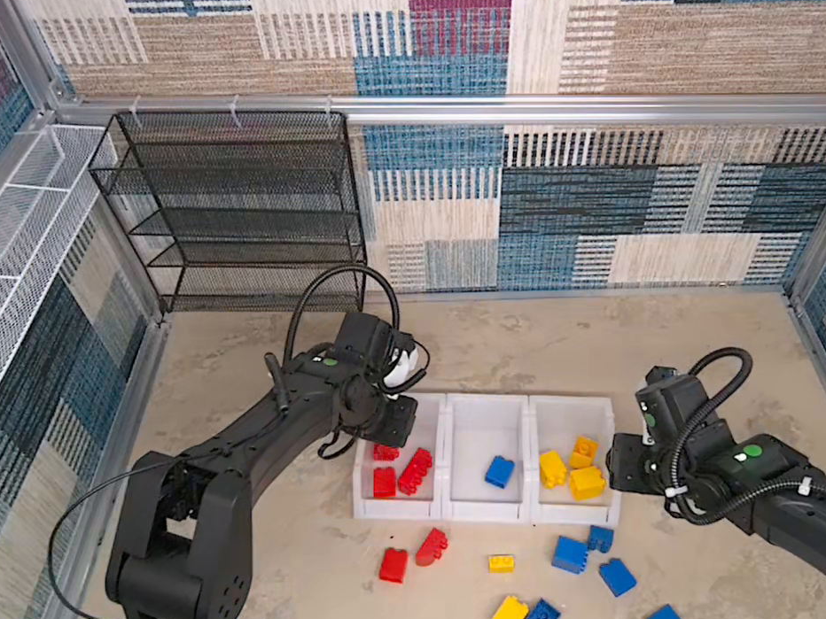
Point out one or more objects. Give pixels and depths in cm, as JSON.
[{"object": "red lego brick upright", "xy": [393, 564], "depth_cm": 92.2}, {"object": "blue lego brick", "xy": [599, 537], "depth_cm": 90.9}, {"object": "blue lego in bin", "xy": [499, 472], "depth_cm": 99.5}, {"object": "blue lego brick", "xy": [618, 580], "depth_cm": 89.3}, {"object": "yellow lego brick", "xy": [511, 613], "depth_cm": 84.5}, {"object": "blue lego brick open", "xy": [569, 554], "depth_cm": 89.9}]
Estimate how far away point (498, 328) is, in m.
1.185
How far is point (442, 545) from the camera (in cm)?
91.4
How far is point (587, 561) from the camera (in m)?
0.900
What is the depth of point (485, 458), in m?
1.001
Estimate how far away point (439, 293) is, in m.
1.269
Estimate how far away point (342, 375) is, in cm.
68.4
